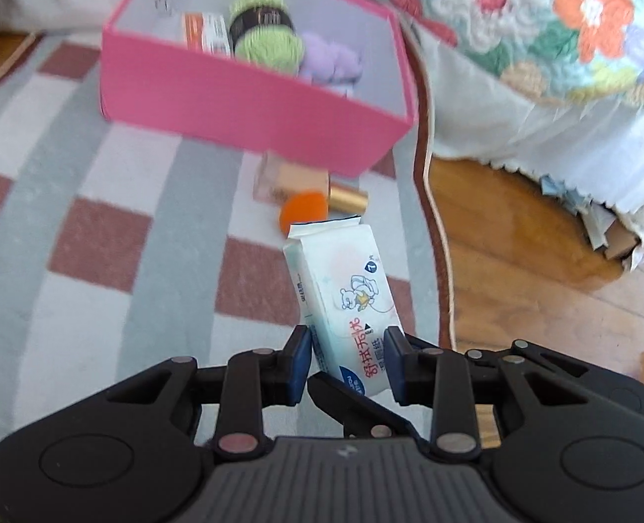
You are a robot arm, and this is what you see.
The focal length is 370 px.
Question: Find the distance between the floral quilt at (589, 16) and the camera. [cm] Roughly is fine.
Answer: 31

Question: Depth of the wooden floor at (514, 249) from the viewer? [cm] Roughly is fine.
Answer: 52

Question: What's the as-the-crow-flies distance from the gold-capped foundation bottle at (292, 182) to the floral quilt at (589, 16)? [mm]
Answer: 451

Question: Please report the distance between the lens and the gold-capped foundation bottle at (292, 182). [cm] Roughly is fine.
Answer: 32

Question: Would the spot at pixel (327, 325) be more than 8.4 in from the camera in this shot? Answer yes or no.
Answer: No.

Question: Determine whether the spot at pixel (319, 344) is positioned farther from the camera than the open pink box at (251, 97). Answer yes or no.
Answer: No.

